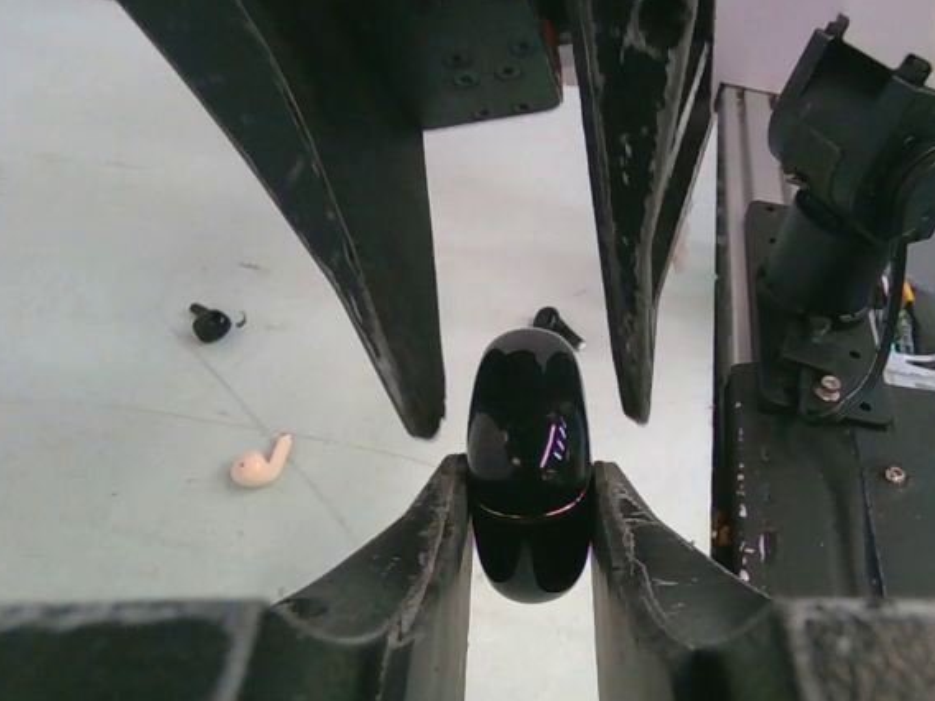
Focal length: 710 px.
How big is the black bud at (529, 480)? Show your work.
Actual span ≈ 5.2 cm
Opposite edges: (523, 329), (535, 601)
Span in the image = √((535 - 523)² + (601 - 329)²) = 272 px
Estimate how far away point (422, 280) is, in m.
0.163
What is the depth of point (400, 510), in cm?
30.4
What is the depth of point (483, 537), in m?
0.127
